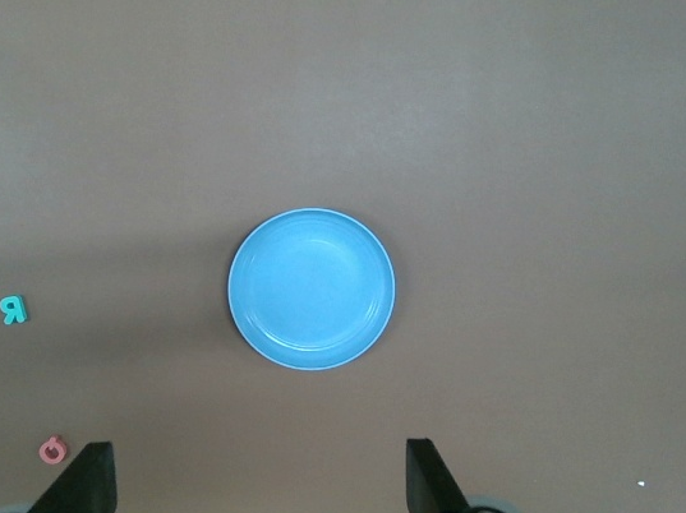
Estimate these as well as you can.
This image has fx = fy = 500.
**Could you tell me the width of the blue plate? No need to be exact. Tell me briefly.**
About 20 cm across.

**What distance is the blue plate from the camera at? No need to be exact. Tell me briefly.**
About 60 cm from the camera.

